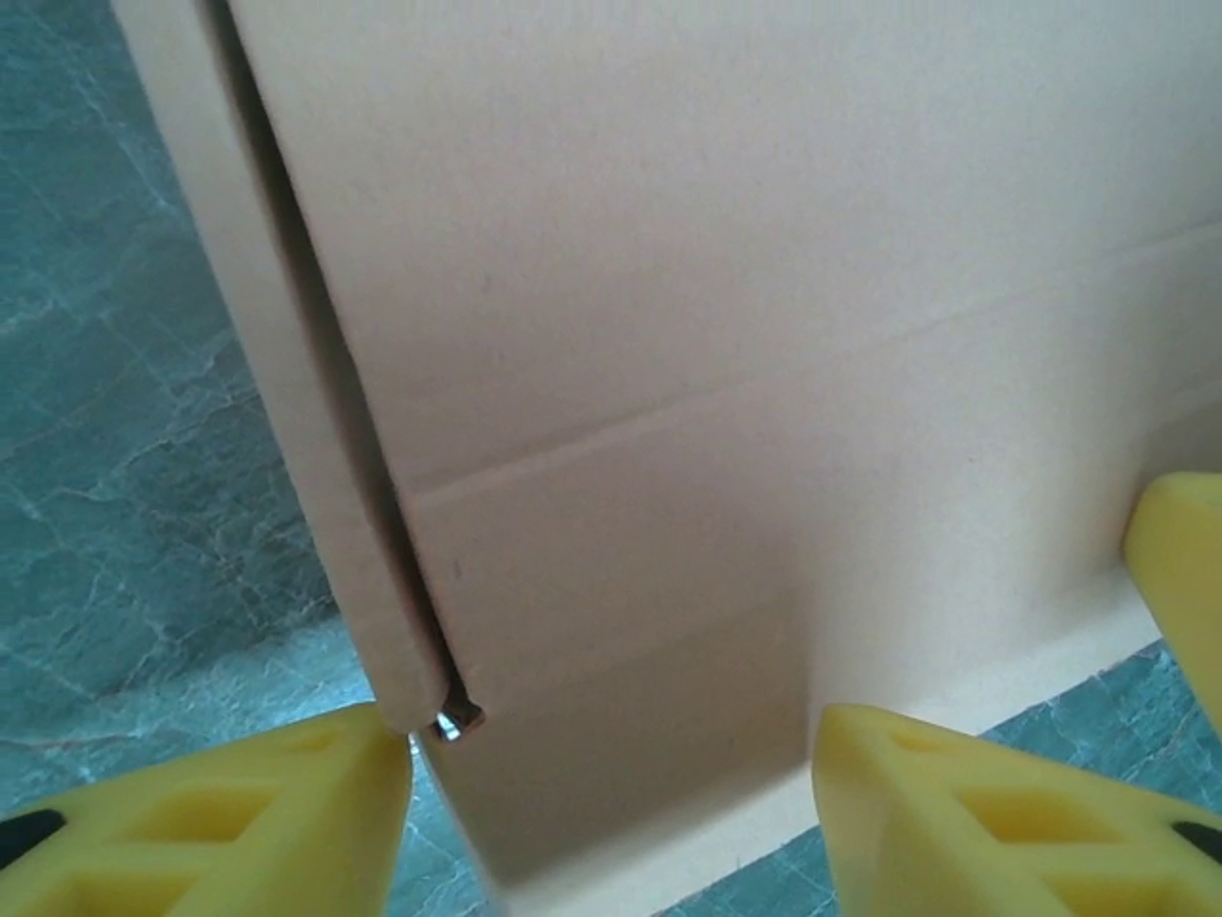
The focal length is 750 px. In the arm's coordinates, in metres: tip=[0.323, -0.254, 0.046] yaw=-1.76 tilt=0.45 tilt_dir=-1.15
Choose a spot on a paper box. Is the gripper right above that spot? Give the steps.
Paper box: at (669, 287)
Spot straight below the gripper: (611, 738)
Offset right in the picture ≈ 0.004 m
Offset up in the picture ≈ 0.055 m
Picture right, in the arm's axes = (cos(yaw), sin(yaw)) = (cos(-1.76), sin(-1.76)) = (-0.188, -0.982)
Picture up, in the arm's axes = (-sin(yaw), cos(yaw)) = (0.982, -0.188)
Move = offset right * picture right + offset up * picture up = 0.004 * (-0.188, -0.982) + 0.055 * (0.982, -0.188) = (0.053, -0.014) m
New position = tip + move = (0.323, -0.254) + (0.053, -0.014) = (0.376, -0.268) m
Length of the move = sqrt(0.053^2 + (-0.014)^2) = 0.055 m
Lined up (within 0.02 m)? 0.055 >= 0.02, so no
